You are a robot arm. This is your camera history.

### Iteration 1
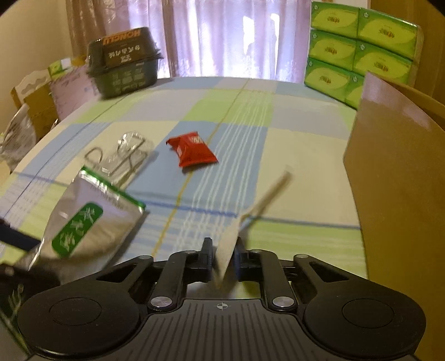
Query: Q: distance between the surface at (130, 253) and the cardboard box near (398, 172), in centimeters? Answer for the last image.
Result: 22.6 centimeters
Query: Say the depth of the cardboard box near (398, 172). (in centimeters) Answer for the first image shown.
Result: 11.2 centimeters

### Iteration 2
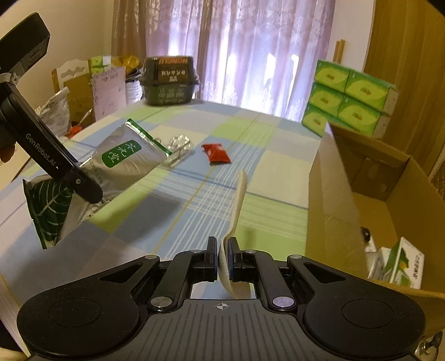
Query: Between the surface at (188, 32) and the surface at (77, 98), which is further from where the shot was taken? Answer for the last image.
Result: the surface at (188, 32)
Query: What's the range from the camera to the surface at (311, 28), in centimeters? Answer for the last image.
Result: 97.5 centimeters
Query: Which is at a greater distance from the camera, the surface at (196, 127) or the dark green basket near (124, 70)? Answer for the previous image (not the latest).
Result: the dark green basket near (124, 70)
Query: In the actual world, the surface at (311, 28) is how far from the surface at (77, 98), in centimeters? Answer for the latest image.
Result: 156.7 centimeters
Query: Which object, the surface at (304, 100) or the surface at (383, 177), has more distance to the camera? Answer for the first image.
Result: the surface at (304, 100)
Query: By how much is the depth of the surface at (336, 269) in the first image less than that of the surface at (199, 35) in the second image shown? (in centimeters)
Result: 111.5 centimeters
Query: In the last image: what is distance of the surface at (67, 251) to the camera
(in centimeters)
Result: 21.3 centimeters
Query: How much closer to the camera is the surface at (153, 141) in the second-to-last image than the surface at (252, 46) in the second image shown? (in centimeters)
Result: 92.3 centimeters
